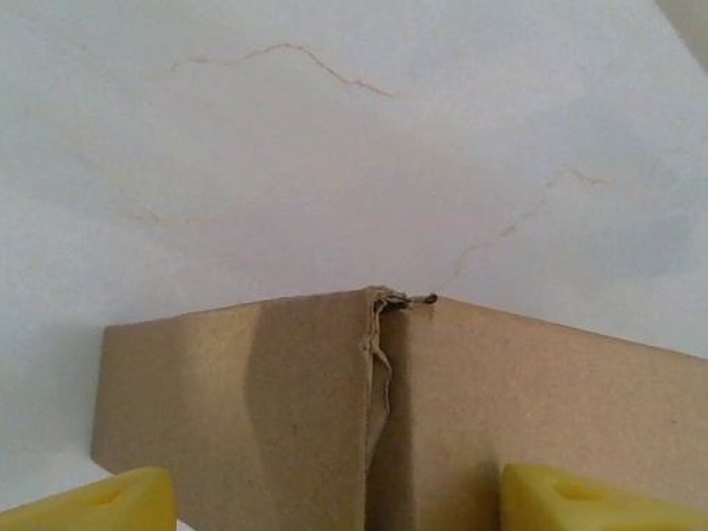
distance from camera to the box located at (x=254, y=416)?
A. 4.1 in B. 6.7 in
A.
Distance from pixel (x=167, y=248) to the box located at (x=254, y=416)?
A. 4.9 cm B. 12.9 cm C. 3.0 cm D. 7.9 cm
B.
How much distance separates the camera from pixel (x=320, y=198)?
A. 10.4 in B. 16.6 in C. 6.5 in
A.
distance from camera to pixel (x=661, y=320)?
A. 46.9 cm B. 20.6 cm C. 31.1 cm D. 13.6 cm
A.
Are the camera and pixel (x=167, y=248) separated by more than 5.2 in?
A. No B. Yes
B.
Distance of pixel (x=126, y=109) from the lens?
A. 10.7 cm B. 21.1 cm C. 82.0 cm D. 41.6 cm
B.
